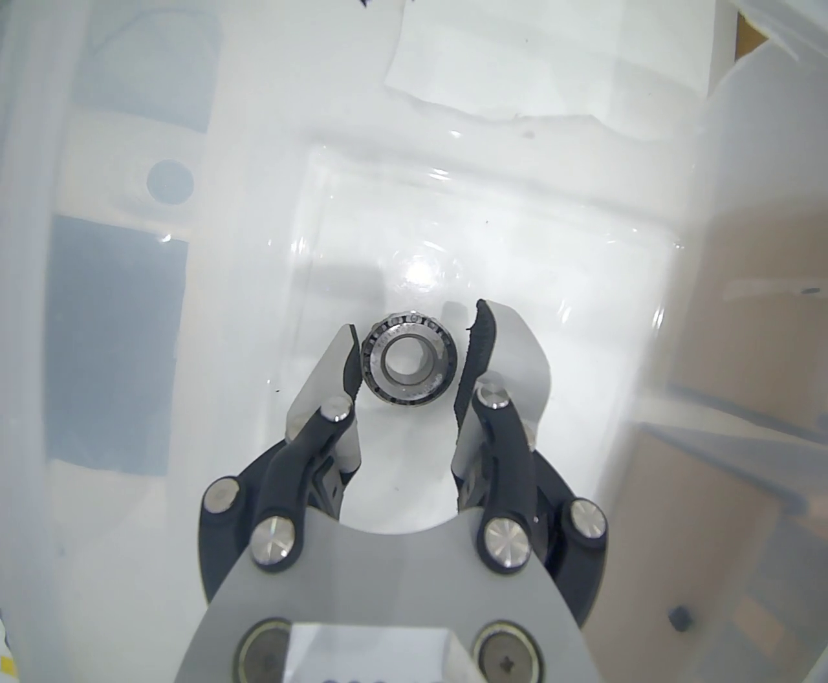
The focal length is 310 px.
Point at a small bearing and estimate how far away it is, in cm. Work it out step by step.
Location: (408, 368)
Opposite edges: (409, 312), (409, 405)
Apparent size = 405 − 312 = 93 px
Real size ≈ 3.7 cm
Distance = focal length × real size / apparent size = 310 × 3.7 / 93 = 12.3 cm
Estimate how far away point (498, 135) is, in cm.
12.6
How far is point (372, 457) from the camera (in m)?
0.14
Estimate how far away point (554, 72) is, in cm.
12.3
